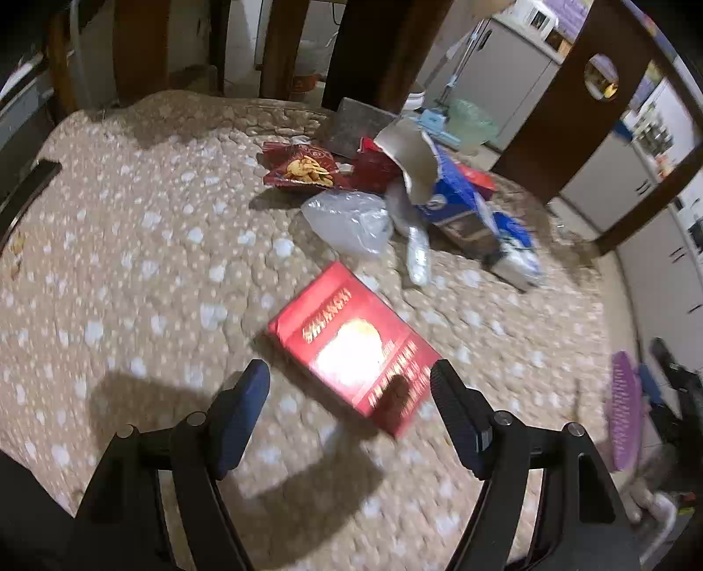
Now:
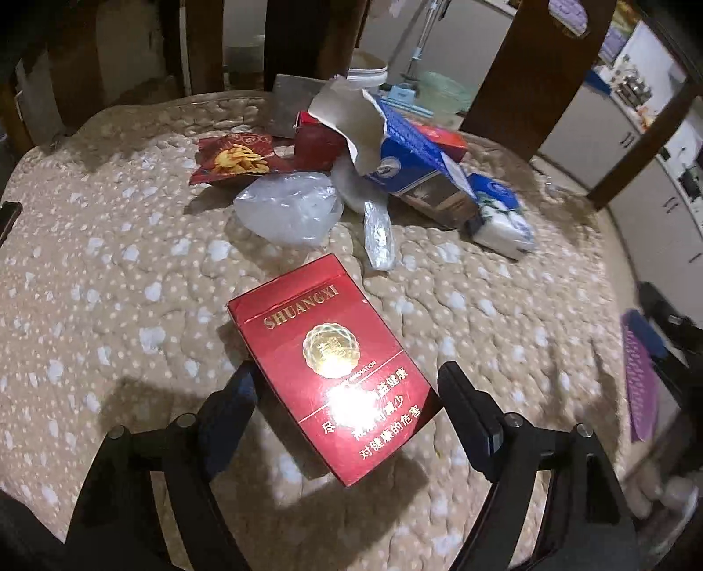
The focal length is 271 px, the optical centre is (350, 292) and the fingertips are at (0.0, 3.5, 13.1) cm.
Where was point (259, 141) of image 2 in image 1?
[324, 157]
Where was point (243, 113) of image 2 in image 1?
[305, 125]
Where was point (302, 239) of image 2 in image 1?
[364, 251]
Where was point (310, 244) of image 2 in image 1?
[368, 255]
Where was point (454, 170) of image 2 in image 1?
[484, 209]
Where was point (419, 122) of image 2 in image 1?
[455, 157]
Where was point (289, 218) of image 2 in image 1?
[357, 232]
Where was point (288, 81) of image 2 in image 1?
[352, 106]
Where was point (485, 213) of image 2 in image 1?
[503, 249]
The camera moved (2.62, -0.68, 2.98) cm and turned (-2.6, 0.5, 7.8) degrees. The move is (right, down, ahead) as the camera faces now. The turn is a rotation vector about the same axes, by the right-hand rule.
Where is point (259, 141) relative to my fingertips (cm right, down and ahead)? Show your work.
In image 1: (324, 157)
Lens distortion: too large to triangulate
Estimated depth ~ 15.8 cm
Right of the camera ~ -6.3 cm
Down from the camera ~ -10.4 cm
Offset = (right, down, depth) - fingertips = (-6.3, -10.4, 15.8) - (0.0, 3.5, 13.1) = (-6.3, -13.9, 2.7) cm
Between the fingers? no
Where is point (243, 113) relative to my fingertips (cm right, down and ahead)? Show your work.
In image 1: (305, 125)
Lens distortion: too large to triangulate
Estimated depth ~ 18.4 cm
Right of the camera ~ -9.3 cm
Down from the camera ~ -15.5 cm
Offset = (right, down, depth) - fingertips = (-9.3, -15.5, 18.4) - (0.0, 3.5, 13.1) = (-9.3, -19.0, 5.3) cm
Between the fingers? no
